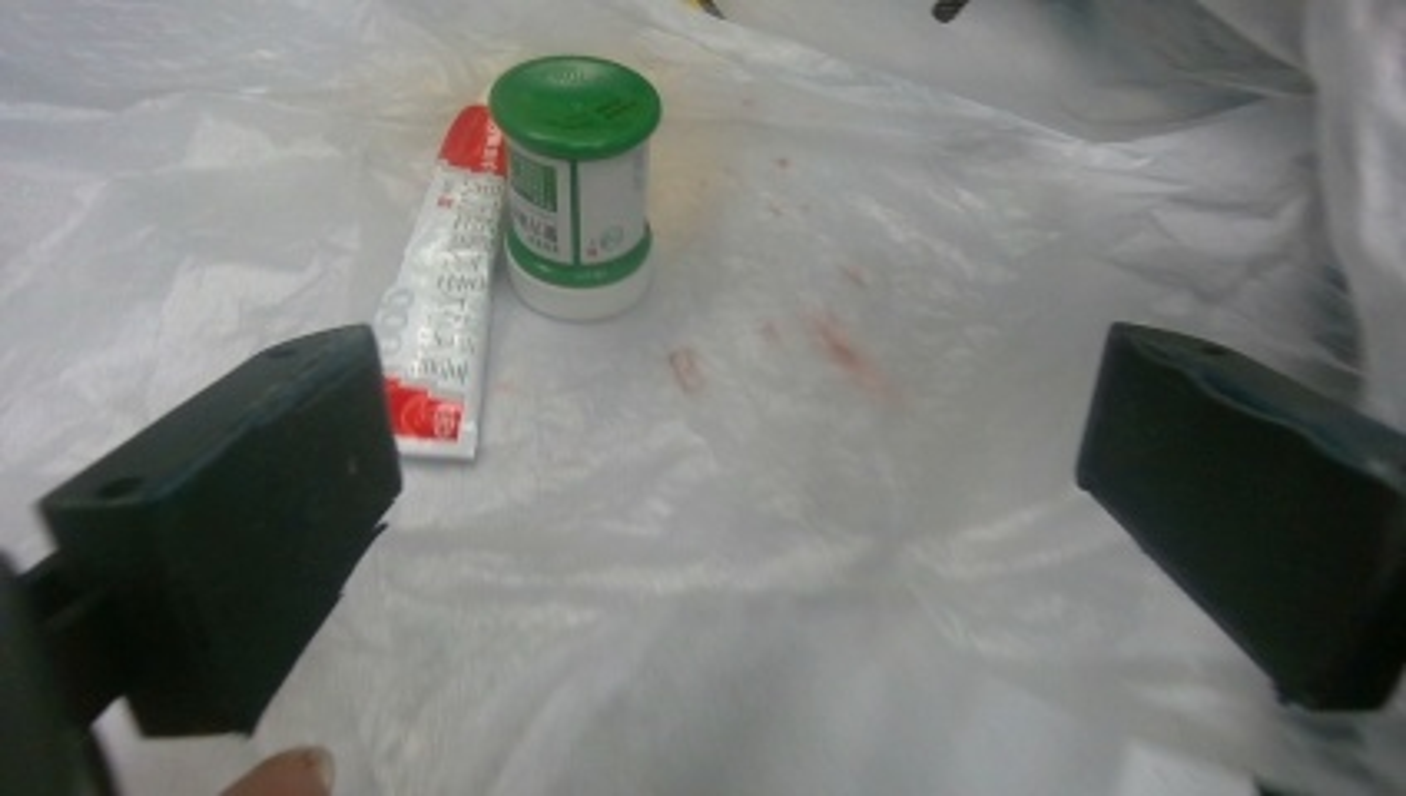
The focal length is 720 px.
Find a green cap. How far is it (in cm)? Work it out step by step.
Pixel: (575, 101)
Opposite edges: (492, 107), (661, 107)
Span in the image = 661 - 492 = 169 px
True span ≈ 3.8 cm
Depth = focal length × true span / span in the image = 720 × 3.8 / 169 = 16.2 cm
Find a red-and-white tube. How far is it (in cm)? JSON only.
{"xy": [446, 283], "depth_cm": 18.3}
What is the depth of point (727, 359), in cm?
19.2
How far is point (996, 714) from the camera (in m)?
0.144
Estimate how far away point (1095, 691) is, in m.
0.149
